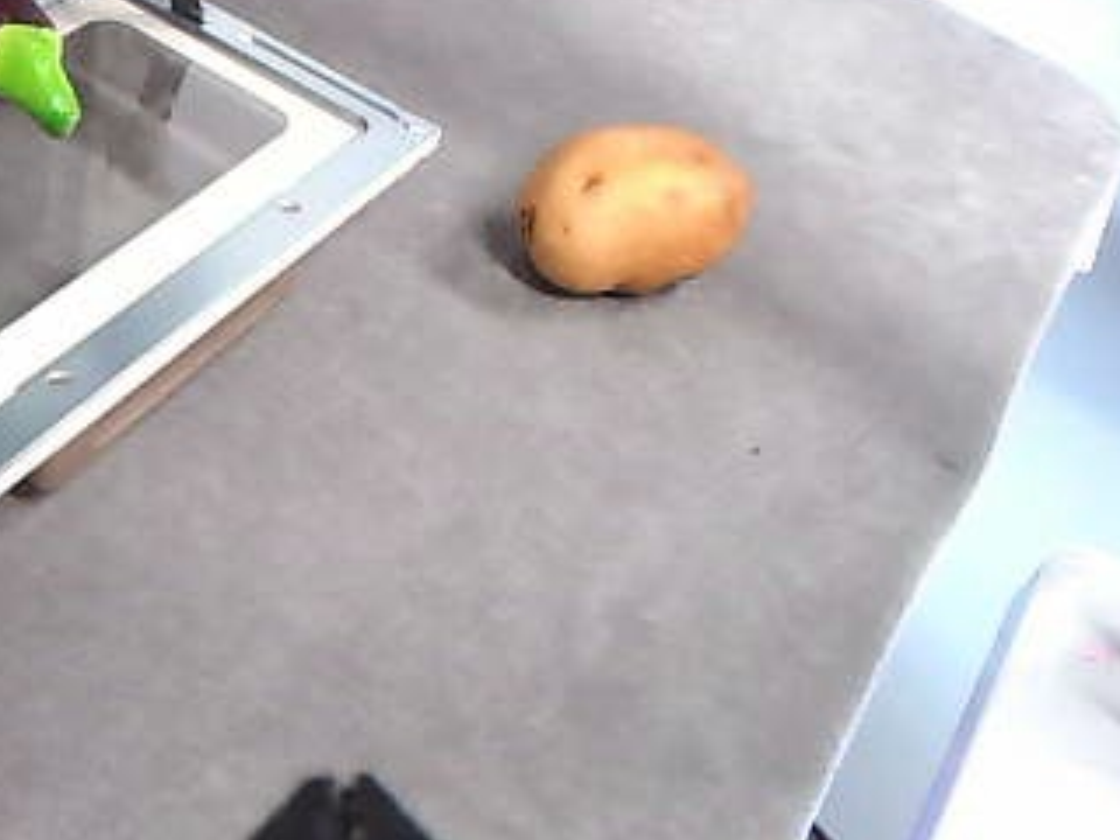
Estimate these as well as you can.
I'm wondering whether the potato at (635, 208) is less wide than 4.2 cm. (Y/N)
N
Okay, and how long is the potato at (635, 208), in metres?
I'd put the potato at (635, 208) at 0.088 m.
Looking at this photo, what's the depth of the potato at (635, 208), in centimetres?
58.1 cm.
